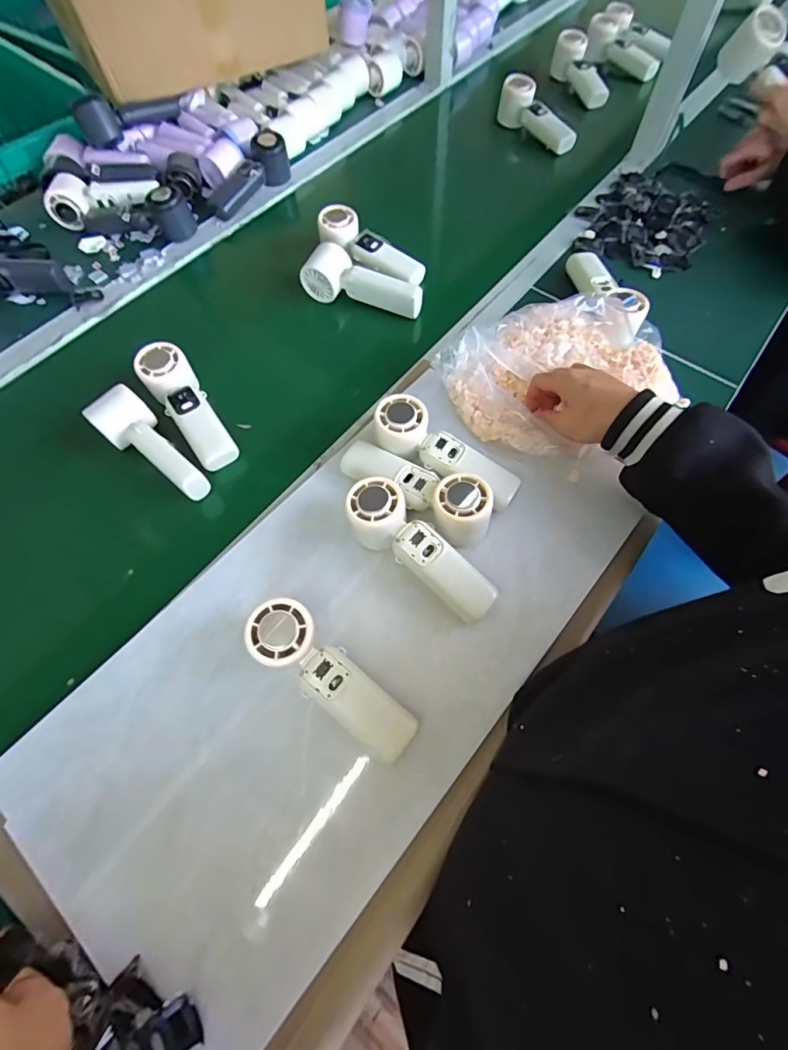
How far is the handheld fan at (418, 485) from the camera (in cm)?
45.7
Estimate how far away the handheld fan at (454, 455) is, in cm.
47.7
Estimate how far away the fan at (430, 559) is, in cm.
43.1
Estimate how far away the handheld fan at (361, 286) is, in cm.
61.7
